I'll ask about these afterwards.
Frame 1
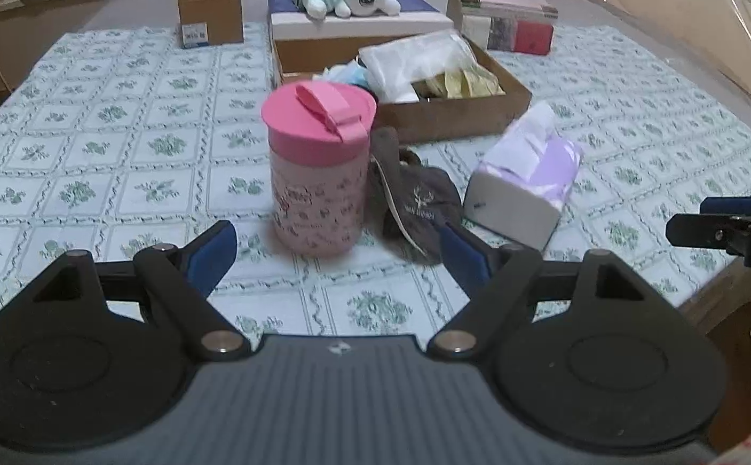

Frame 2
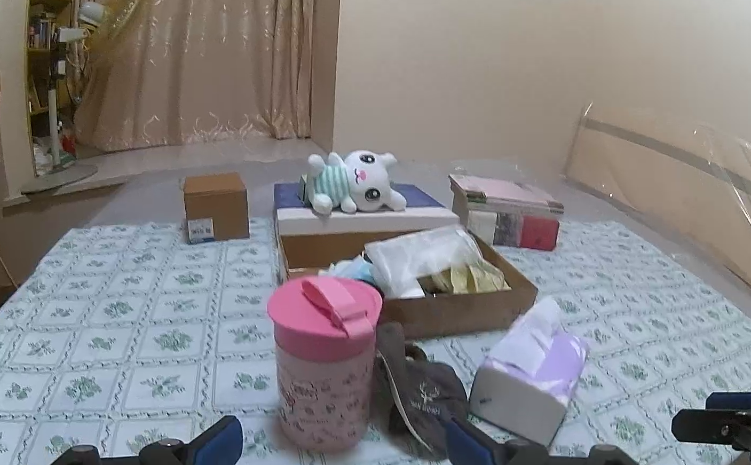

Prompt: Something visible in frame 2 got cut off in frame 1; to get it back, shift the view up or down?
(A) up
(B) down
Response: (A)

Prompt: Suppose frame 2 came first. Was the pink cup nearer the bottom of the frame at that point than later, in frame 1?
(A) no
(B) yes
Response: (B)

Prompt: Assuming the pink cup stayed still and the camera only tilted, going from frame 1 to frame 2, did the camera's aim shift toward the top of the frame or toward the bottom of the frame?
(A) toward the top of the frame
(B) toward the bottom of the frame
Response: (A)

